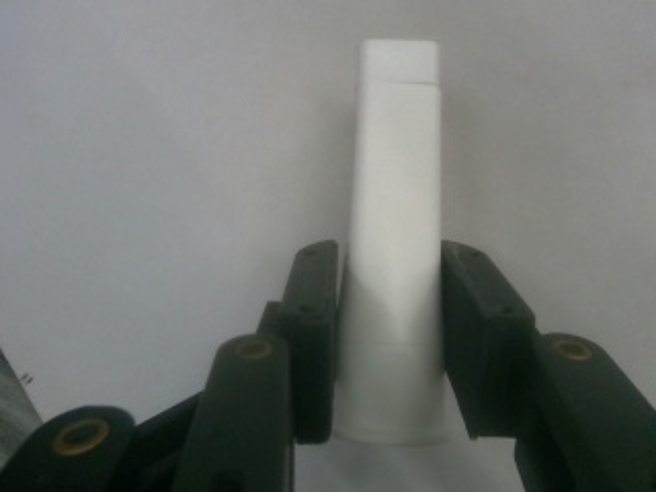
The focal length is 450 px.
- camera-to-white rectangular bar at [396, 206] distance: 8.3 centimetres
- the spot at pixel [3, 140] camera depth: 13.5 centimetres
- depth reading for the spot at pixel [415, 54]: 8.9 centimetres
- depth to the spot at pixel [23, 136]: 13.5 centimetres
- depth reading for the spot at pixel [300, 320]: 6.7 centimetres
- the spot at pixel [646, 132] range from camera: 12.6 centimetres
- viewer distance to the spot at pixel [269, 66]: 13.6 centimetres
